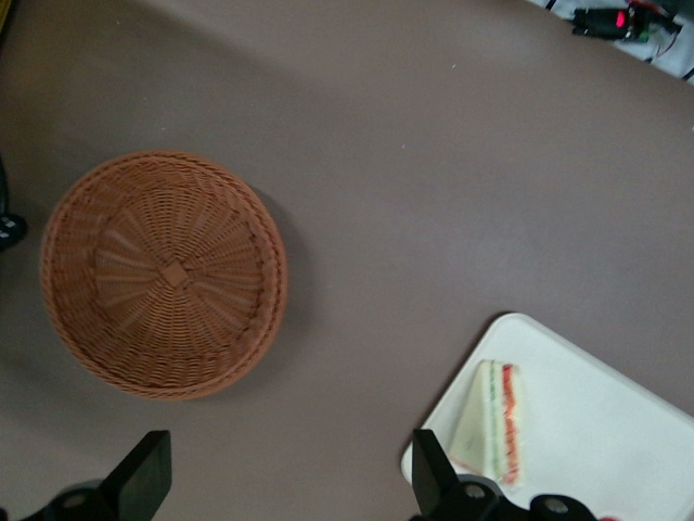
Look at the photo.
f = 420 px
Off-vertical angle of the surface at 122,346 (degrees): 44
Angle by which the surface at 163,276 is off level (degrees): 4
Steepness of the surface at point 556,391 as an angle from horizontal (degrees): 0
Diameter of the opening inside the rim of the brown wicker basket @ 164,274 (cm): 27.1
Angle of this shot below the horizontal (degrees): 85
